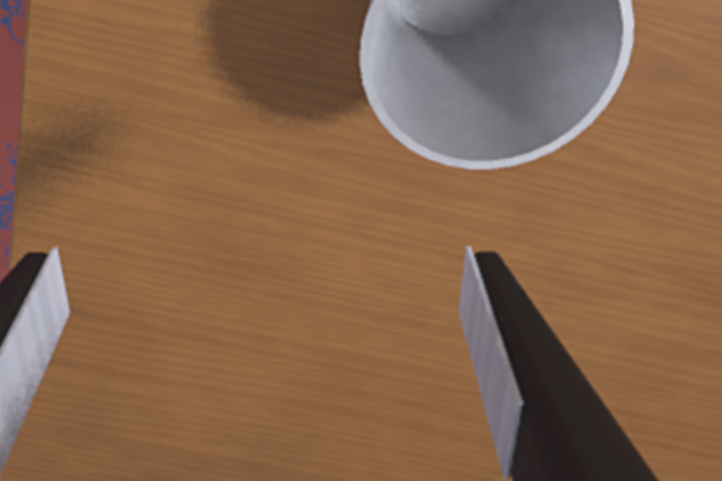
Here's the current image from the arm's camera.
> Find the distance between the cup and the camera. Report lengths in metres. Round it.
Approximately 0.30 m.
> Should the hand be moved left or right to match up with the cup?
Right, I think.
> Could you work out how far sideways the hand has to go to line up with pixel (692, 118)? Report lengths in metres. Round it.
0.18 m to the right, approximately.
> find the forward offset of pixel (692, 118) from the fingertips along the tool axis
Report lengths in metres. Round it.
0.18 m or so.
